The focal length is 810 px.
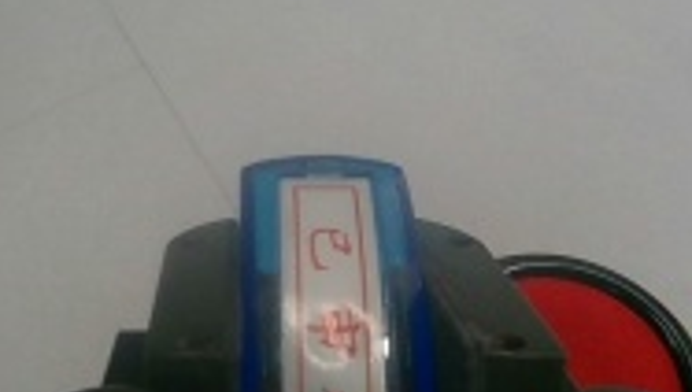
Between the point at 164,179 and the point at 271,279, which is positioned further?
the point at 164,179

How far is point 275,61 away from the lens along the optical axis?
0.859 ft

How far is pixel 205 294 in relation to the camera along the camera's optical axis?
0.283ft

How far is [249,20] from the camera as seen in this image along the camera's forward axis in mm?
271

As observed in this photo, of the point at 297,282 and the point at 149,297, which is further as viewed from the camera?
the point at 149,297

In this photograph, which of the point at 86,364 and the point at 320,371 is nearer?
the point at 320,371

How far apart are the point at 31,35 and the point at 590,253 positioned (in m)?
0.19

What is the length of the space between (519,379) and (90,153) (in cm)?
19.4

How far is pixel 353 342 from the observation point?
8.4 centimetres

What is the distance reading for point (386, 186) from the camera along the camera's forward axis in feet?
0.31

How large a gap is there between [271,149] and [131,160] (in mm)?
43

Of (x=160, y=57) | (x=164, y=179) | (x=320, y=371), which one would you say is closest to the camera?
(x=320, y=371)

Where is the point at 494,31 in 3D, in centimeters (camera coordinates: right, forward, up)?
(4.6, 26.7, 5.2)

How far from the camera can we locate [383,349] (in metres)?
0.09

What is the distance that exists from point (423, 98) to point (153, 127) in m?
0.08

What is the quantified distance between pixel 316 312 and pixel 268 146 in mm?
162

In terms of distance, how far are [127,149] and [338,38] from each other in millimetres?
78

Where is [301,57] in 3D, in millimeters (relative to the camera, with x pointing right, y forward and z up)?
(-15, 262, 44)

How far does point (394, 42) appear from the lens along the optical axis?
0.871 ft

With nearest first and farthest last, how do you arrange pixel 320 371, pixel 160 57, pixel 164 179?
pixel 320 371 < pixel 164 179 < pixel 160 57

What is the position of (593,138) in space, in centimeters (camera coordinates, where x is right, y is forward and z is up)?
(7.1, 24.5, 1.6)

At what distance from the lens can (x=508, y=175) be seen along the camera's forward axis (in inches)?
9.34

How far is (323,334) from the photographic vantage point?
84 mm
